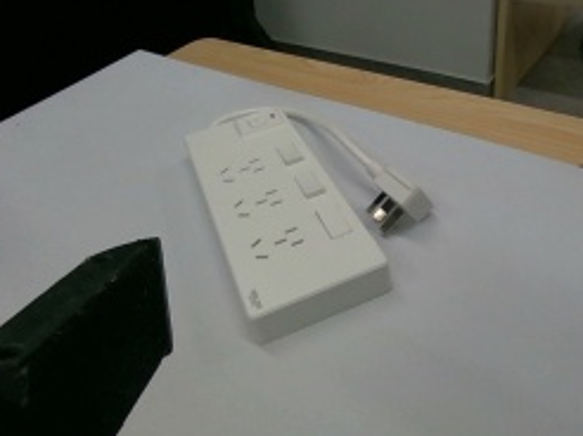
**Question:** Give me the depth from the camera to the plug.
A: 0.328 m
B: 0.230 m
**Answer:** A

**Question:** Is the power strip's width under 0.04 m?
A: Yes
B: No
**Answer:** B

